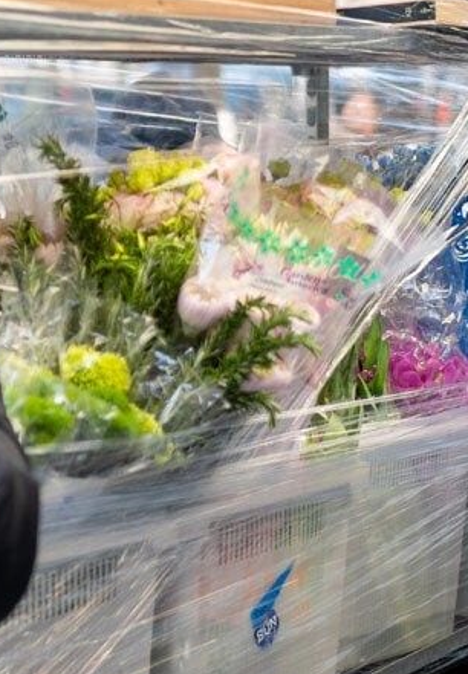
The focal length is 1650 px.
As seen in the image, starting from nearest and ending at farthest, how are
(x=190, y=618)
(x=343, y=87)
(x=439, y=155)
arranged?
(x=190, y=618), (x=439, y=155), (x=343, y=87)

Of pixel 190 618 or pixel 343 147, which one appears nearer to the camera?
pixel 190 618

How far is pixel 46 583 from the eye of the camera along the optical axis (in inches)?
71.5

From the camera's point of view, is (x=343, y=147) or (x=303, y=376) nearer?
(x=303, y=376)

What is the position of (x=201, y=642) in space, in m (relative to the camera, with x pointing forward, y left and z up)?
(2.03, 0.04, -0.38)

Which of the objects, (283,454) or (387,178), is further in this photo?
(387,178)

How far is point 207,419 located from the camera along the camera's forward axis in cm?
198

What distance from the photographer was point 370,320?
7.41ft

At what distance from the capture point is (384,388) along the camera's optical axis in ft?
7.77

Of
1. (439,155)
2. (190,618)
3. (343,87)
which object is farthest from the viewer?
(343,87)

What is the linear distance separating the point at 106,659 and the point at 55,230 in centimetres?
53

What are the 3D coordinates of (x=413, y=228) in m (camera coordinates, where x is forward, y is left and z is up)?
(2.33, -0.25, 0.15)

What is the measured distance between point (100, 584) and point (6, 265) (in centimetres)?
39

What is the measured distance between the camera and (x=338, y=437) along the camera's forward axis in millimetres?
2207

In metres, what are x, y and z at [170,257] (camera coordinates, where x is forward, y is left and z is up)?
(2.01, 0.08, 0.10)

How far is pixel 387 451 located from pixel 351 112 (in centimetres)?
76

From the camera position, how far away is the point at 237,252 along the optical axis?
6.78 feet

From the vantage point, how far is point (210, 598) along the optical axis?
203cm

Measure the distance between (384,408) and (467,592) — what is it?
44cm

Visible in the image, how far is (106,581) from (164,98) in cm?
88

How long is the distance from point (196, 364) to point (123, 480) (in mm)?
183

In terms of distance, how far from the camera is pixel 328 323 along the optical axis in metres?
2.13

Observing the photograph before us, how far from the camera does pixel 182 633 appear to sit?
6.57 feet
